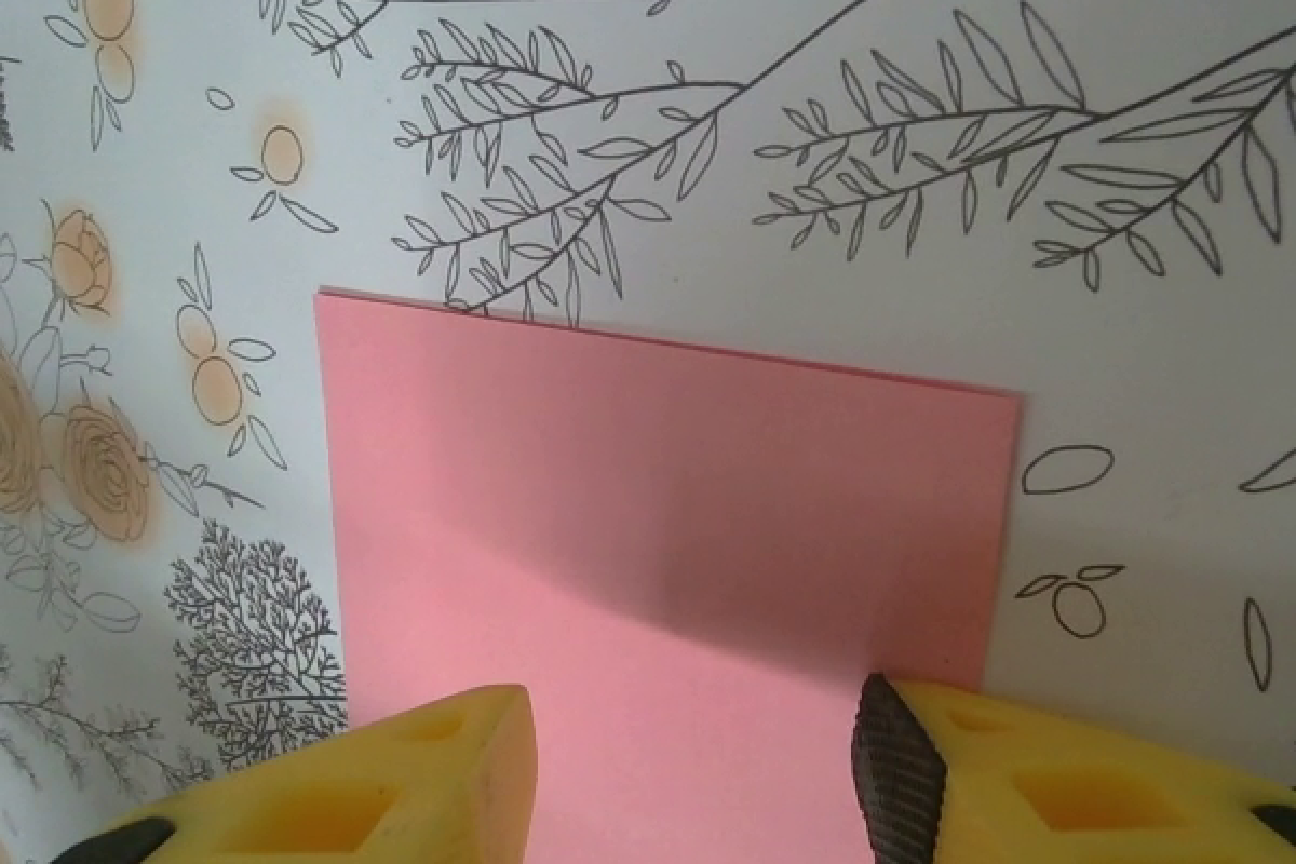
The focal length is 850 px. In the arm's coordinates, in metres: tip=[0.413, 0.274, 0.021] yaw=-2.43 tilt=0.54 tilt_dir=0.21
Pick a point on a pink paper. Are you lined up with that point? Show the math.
Pink paper: at (664, 536)
Going straight down, the gripper lands at: (739, 683)
Offset right in the image ~ -0.010 m
Offset up in the image ~ 0.018 m
Image right, in the arm's axes = (cos(yaw), sin(yaw)) = (cos(-2.43), sin(-2.43)) = (-0.757, -0.653)
Image up, in the arm's axes = (-sin(yaw), cos(yaw)) = (0.653, -0.757)
Move = offset right * image right + offset up * image up = -0.010 * (-0.757, -0.653) + 0.018 * (0.653, -0.757) = (0.019, -0.007) m
Goal = tip + move = (0.413, 0.274) + (0.019, -0.007) = (0.432, 0.267) m
Distance to move = sqrt(0.019**2 + (-0.007)**2) = 0.02025 m
Lined up (within 0.02 m)? 0.02025 >= 0.02, so no
